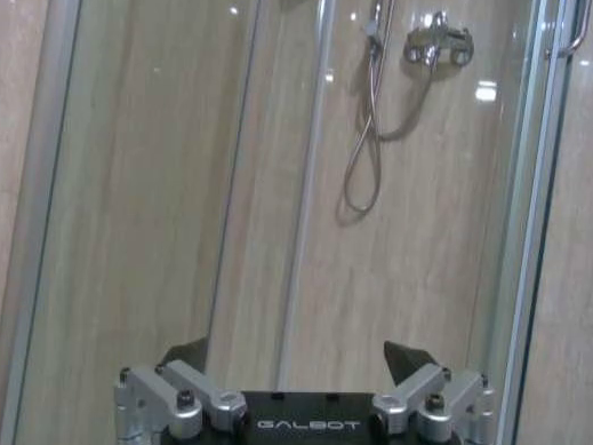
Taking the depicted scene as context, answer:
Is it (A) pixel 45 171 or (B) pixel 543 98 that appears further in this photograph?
(B) pixel 543 98

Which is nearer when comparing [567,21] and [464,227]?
[567,21]

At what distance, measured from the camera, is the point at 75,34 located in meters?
0.64

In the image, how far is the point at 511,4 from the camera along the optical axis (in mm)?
1209

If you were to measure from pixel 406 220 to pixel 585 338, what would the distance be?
1.738ft

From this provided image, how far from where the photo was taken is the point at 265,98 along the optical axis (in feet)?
4.67

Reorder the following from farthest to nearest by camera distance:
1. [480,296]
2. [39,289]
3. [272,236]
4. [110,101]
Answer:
[272,236]
[480,296]
[110,101]
[39,289]

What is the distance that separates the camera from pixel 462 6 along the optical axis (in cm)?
124.8

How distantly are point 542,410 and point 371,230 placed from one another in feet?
1.99

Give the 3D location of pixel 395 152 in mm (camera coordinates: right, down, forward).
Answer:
(328, -175, 1263)

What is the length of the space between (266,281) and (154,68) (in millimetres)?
700

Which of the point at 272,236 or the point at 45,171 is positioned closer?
the point at 45,171

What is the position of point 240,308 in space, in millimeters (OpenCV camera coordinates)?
(-209, 236, 1378)

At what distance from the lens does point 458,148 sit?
1.21 m

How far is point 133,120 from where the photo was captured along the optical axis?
78.6 centimetres

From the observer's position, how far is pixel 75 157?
0.66 metres

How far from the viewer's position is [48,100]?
0.62m

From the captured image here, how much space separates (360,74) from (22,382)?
3.787ft

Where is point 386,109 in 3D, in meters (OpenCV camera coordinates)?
(0.303, -0.288, 1.286)

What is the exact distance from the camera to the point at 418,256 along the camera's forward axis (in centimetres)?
121.2

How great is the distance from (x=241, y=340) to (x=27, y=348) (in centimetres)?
81.0

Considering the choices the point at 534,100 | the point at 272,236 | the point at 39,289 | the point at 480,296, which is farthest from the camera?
the point at 272,236

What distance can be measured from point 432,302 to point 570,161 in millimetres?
487
